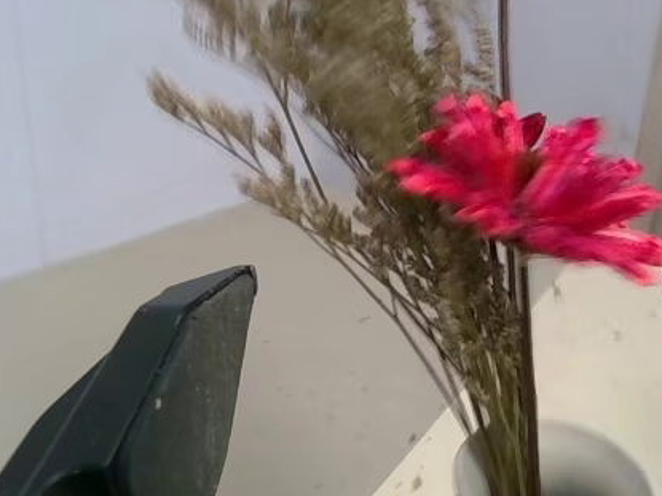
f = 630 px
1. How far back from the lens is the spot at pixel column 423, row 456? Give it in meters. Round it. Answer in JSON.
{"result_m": 0.36}
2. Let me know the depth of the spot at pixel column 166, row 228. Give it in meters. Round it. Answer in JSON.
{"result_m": 0.69}
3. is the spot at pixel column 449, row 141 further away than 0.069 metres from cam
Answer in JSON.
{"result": true}
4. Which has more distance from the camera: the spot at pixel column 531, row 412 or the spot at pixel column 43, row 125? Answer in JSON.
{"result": "spot at pixel column 43, row 125"}
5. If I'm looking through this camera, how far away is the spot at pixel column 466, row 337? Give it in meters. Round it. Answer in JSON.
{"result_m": 0.14}
